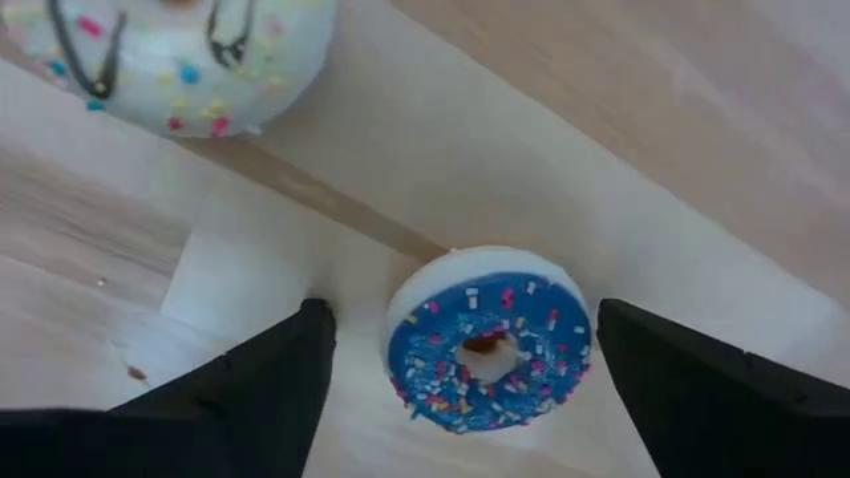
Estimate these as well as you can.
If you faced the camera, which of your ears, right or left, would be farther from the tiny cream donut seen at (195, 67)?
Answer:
left
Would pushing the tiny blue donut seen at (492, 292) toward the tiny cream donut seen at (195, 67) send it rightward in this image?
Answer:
no
